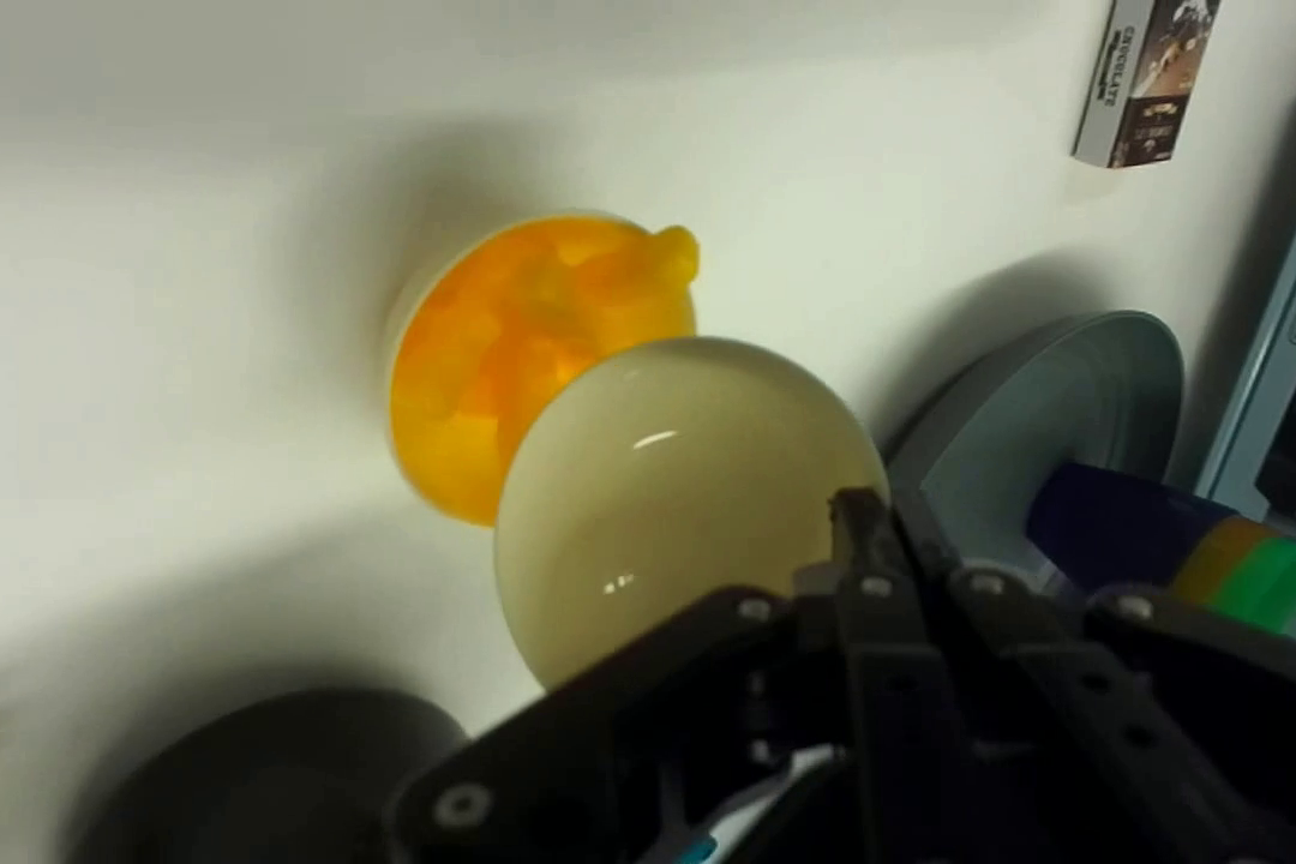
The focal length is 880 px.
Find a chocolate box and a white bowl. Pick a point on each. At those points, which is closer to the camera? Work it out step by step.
Chocolate box: at (1145, 85), depth ≈ 34.4 cm
White bowl: at (685, 517), depth ≈ 17.4 cm
Compare the depths: 17.4 < 34.4
Closer to the camera: white bowl
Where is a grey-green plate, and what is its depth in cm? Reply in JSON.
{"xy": [1083, 384], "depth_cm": 44.7}
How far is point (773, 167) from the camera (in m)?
0.276
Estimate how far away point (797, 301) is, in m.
0.309
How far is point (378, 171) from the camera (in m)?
0.204
